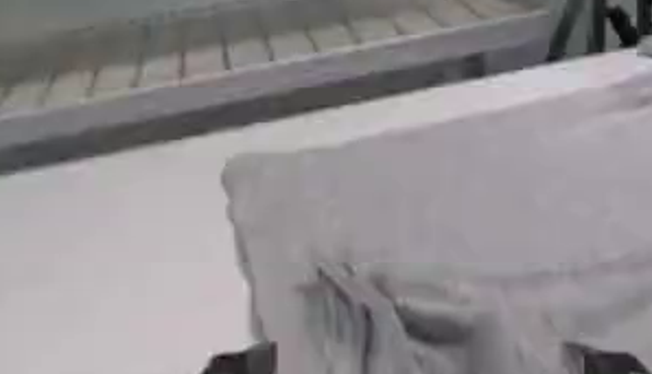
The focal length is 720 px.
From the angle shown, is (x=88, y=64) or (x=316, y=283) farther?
(x=88, y=64)

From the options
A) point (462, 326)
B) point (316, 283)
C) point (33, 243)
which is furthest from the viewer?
point (33, 243)

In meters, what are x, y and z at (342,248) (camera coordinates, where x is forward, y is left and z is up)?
(0.376, -0.009, -0.032)

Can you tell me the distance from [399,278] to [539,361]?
0.08 m

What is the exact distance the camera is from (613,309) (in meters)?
0.30

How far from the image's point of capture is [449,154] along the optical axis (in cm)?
45.8

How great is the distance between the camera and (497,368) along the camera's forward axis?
27.5 centimetres

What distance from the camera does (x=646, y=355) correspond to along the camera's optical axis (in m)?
0.27

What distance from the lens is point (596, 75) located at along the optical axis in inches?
21.59

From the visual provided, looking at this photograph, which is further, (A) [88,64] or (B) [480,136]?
(A) [88,64]

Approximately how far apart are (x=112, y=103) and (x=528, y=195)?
2.057 ft

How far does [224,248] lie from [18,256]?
12.4 cm

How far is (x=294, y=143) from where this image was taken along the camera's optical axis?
1.690ft

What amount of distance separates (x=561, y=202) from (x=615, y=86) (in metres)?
0.18

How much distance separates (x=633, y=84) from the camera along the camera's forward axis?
1.695 feet

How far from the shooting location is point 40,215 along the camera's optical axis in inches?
18.46

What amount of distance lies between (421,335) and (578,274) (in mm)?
82

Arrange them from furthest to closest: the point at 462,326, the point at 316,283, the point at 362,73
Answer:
the point at 362,73, the point at 316,283, the point at 462,326

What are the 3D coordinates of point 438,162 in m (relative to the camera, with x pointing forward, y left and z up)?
(0.451, -0.071, 0.015)

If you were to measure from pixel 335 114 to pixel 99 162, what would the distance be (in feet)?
0.58

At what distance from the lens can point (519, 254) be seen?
34.6 cm

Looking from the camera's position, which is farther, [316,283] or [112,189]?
[112,189]

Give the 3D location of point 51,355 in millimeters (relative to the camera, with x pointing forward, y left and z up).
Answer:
(334, 123, -76)
